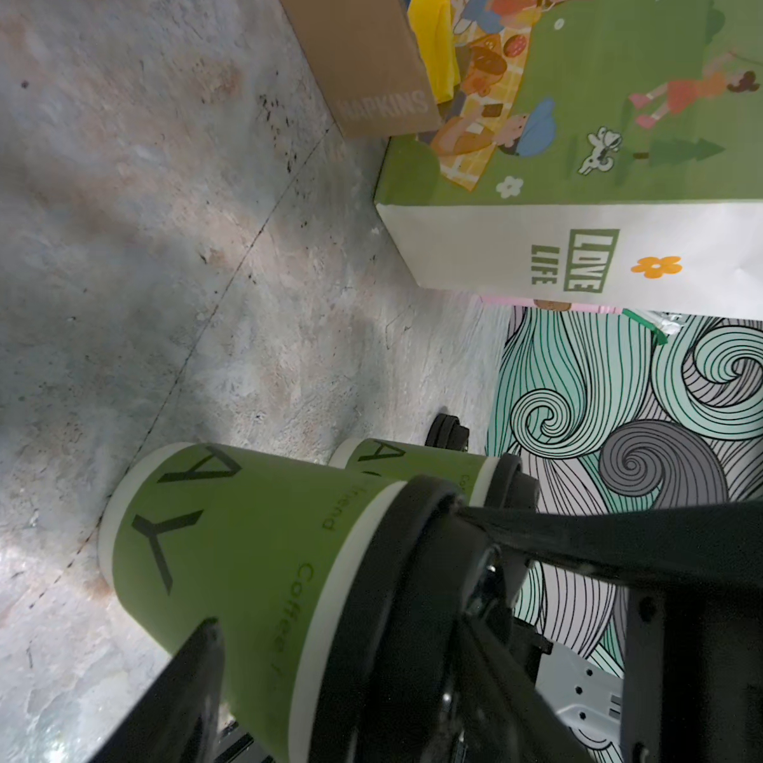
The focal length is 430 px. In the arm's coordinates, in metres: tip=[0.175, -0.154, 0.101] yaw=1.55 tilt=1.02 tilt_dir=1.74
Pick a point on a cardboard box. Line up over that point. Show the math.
Cardboard box: pixel (357, 38)
Where the gripper would land: (337, 640)
Offset right in the image ≈ 0.123 m
Offset up in the image ≈ 0.156 m
Image right, in the arm's axes = (cos(yaw), sin(yaw)) = (cos(1.55), sin(1.55)) = (0.021, 1.000)
Image up, in the arm's axes = (-sin(yaw), cos(yaw)) = (-1.000, 0.021)
Move = offset right × image right + offset up × image up = 0.123 × (0.021, 1.000) + 0.156 × (-1.000, 0.021) = (-0.153, 0.126) m
Goal = tip + move = (0.175, -0.154) + (-0.153, 0.126) = (0.022, -0.028) m
Distance to move = √((-0.153)² + 0.126²) = 0.198 m
Lined up before the move (within 0.02 m)? 0.198 ≥ 0.02, so no
